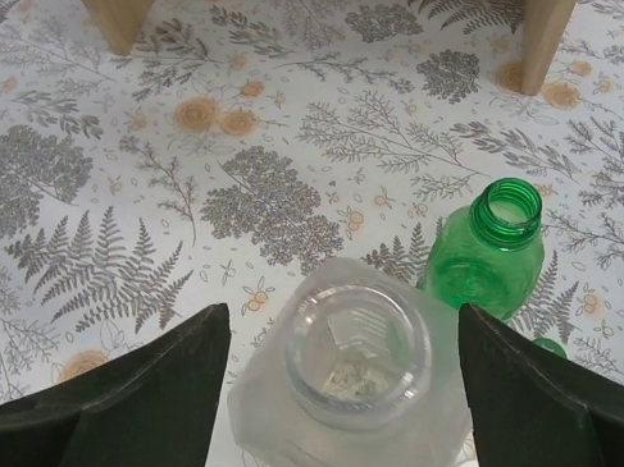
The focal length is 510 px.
| farther one between pixel (431, 302) and pixel (249, 187) | Pixel (249, 187). |
| distance from camera to pixel (199, 329) | 0.122 m. |
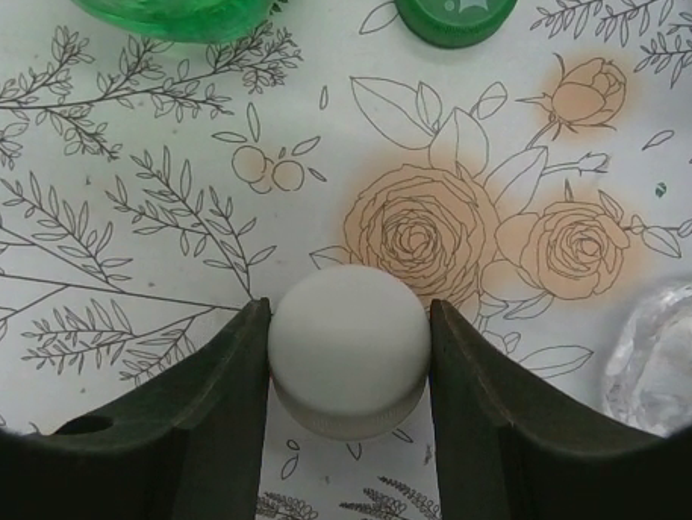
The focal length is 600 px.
| distance from camera to pixel (368, 510) | 0.168 m. |
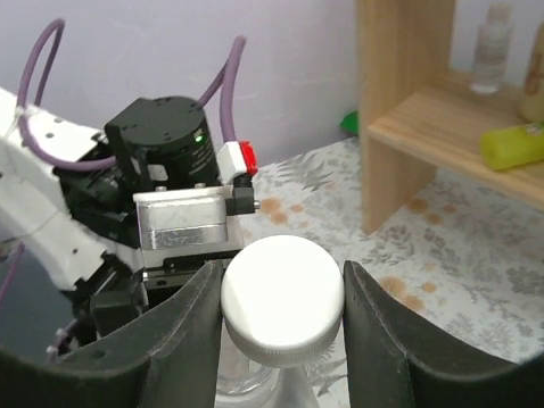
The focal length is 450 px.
| distance from camera to pixel (334, 242) | 0.740 m. |
